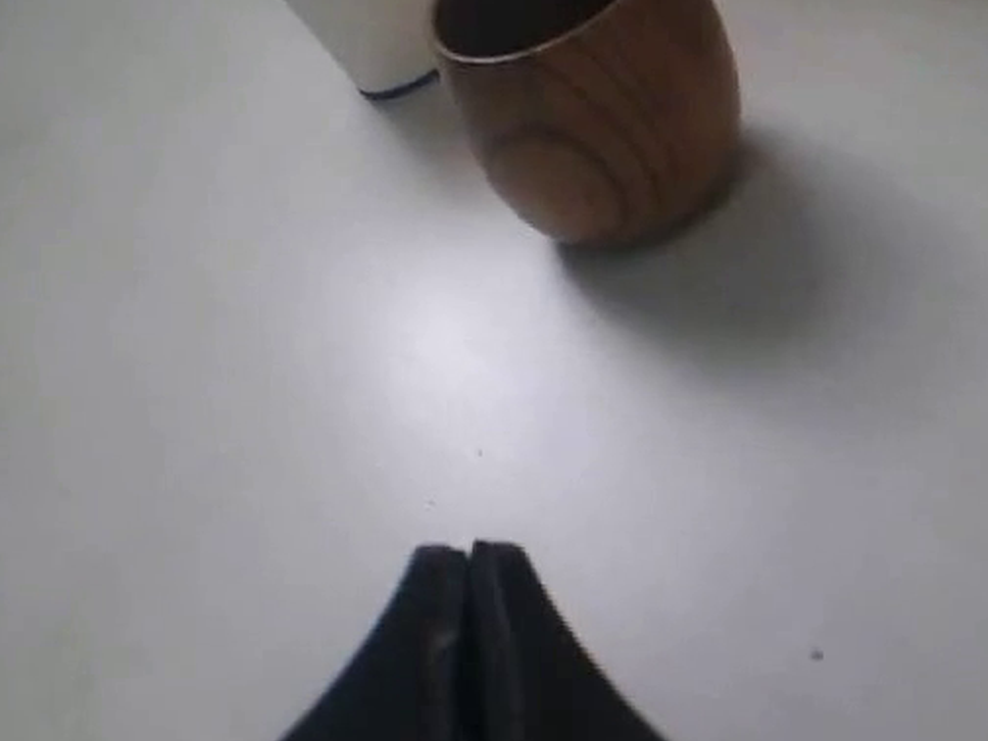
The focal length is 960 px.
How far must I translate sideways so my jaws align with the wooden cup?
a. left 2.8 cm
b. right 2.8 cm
b
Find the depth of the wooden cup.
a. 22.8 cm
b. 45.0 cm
a
